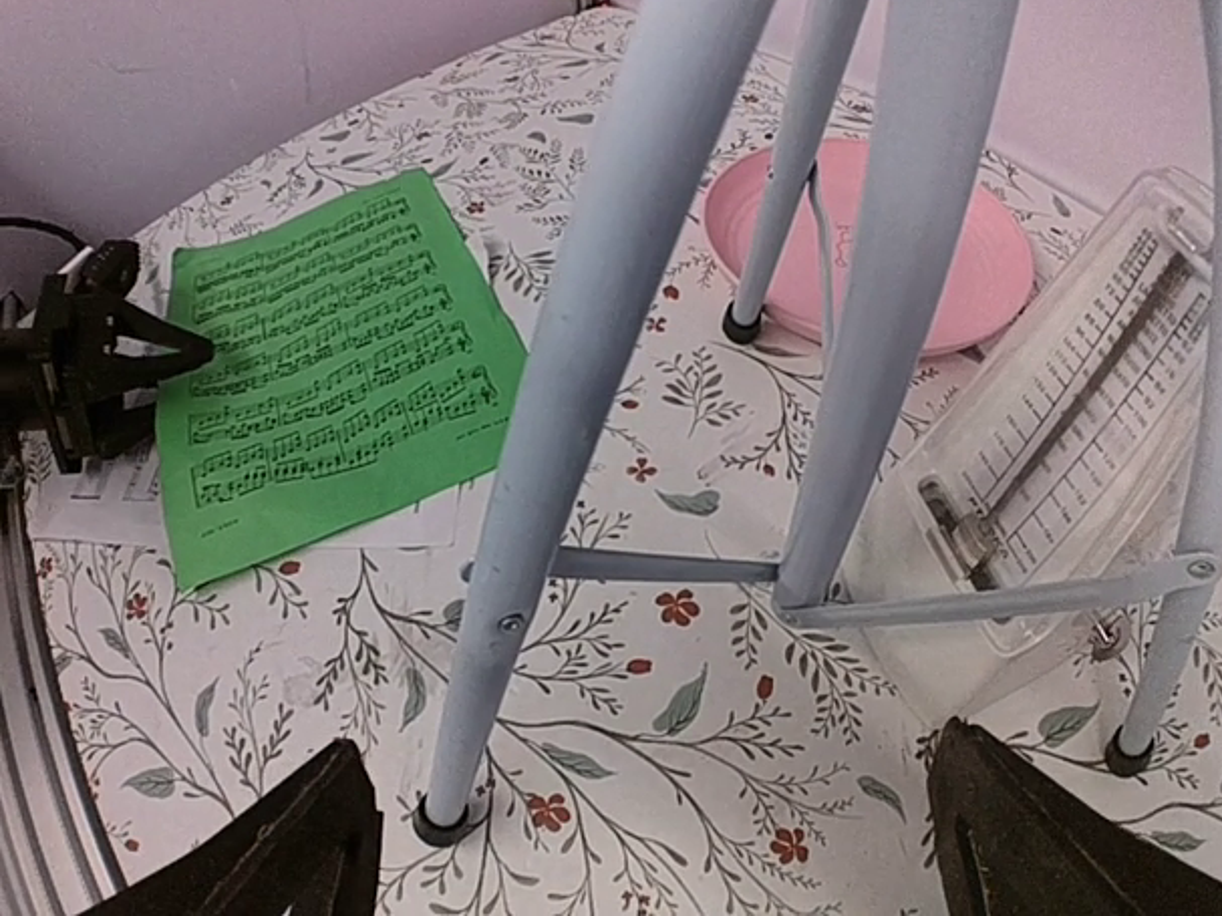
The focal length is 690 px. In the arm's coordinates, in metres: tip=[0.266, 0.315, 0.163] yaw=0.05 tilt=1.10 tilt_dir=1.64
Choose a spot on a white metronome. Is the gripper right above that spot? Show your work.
White metronome: at (1067, 455)
Going straight down, the gripper lands at: (680, 841)
Offset right in the picture ≈ 0.112 m
Offset up in the picture ≈ 0.076 m
Picture right, in the arm's axes = (cos(yaw), sin(yaw)) = (cos(0.05), sin(0.05)) = (0.999, 0.050)
Picture up, in the arm's axes = (-sin(yaw), cos(yaw)) = (-0.050, 0.999)
Move = offset right × picture right + offset up × picture up = 0.112 × (0.999, 0.050) + 0.076 × (-0.050, 0.999) = (0.108, 0.082) m
Goal = tip + move = (0.266, 0.315) + (0.108, 0.082) = (0.374, 0.397) m
Length of the move = √(0.108² + 0.082²) = 0.136 m
Lined up (within 0.02 m)? 0.136 ≥ 0.02, so no
